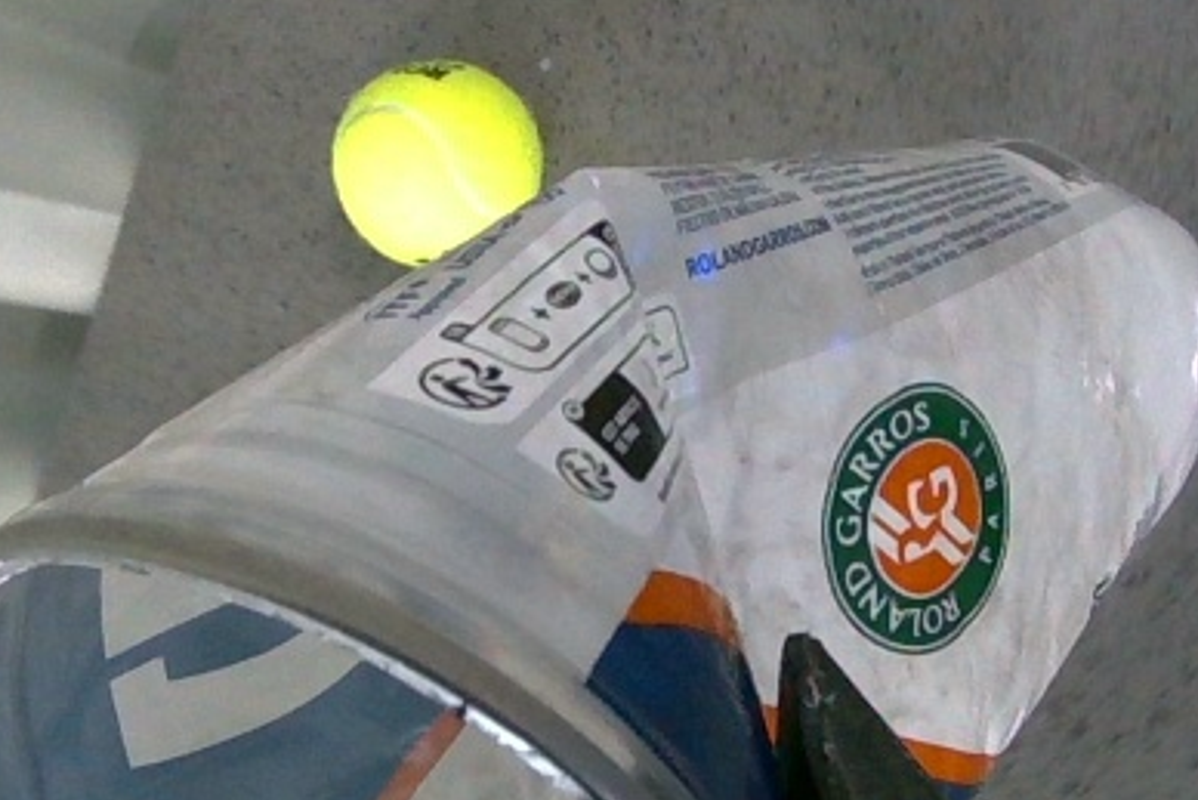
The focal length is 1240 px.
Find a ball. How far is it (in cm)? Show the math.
Pixel: (436, 149)
Endpoints: (345, 208), (517, 98)
Span in pixels = √((517 - 345)² + (208 - 98)²) = 204 px
Physical span ≈ 6.7 cm
Depth = focal length × physical span / span in pixels = 1240 × 6.7 / 204 = 40.7 cm
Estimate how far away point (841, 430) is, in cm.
12.7
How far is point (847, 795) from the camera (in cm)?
7.7
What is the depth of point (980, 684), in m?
0.138
